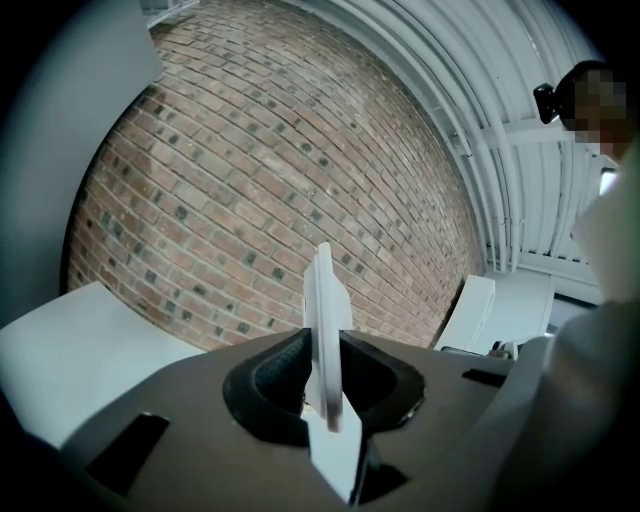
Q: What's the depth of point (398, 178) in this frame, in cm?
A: Its depth is about 63.8cm.
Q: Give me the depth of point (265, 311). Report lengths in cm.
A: It's about 49.8cm away.
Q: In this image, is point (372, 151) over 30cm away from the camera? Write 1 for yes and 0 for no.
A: 1
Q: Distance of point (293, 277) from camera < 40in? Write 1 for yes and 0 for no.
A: 1
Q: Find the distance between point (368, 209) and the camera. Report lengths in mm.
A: Estimated at 596mm.
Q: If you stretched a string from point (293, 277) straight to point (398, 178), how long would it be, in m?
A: Straight line: 0.662m.
